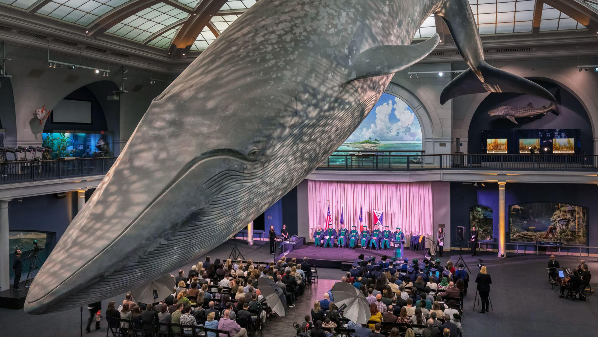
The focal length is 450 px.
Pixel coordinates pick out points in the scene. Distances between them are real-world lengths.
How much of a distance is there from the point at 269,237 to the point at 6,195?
42.8ft

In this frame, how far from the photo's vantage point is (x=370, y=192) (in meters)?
24.0

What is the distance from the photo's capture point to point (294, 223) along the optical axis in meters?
26.3

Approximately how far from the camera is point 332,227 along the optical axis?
80.1 ft

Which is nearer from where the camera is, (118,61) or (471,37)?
(471,37)

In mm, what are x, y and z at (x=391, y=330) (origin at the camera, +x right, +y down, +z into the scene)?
(1963, 3452, 9500)

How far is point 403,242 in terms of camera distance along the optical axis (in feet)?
76.9

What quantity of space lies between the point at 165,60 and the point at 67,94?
6.17 metres

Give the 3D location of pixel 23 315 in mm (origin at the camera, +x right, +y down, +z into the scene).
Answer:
(-8860, 4722, 14328)

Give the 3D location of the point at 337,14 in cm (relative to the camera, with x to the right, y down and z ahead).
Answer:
(12, -48, 139)

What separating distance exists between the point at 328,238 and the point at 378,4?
2269 centimetres

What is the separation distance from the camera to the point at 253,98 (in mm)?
1201

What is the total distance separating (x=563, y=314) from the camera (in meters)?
13.5

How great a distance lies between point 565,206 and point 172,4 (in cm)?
2211

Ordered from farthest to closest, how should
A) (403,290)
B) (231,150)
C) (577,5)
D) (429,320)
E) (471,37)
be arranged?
(577,5) → (403,290) → (429,320) → (471,37) → (231,150)

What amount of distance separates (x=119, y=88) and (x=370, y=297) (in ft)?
63.9

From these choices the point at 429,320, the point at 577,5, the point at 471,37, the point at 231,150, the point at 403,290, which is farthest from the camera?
the point at 577,5

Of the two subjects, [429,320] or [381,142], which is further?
[381,142]

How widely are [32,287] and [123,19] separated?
2253cm

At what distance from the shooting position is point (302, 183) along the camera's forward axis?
24.8 m

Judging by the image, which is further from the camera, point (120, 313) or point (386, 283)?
point (386, 283)

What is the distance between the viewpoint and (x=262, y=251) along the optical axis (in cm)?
2381

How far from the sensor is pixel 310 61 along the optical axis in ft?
4.25
